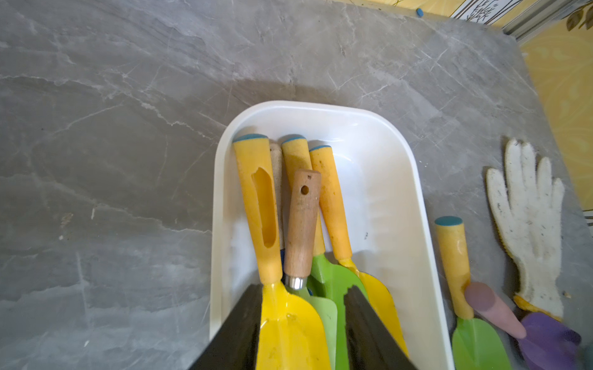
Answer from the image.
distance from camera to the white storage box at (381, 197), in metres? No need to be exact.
It's 0.21 m away.
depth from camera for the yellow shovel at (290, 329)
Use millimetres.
Roughly 166 mm from the viewpoint.
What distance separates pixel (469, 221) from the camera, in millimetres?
The depth is 275 mm.
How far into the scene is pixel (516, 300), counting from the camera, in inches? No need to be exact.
10 in.
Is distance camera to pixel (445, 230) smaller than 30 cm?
yes
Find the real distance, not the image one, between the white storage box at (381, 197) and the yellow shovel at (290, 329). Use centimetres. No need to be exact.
Around 14 cm, point to point.
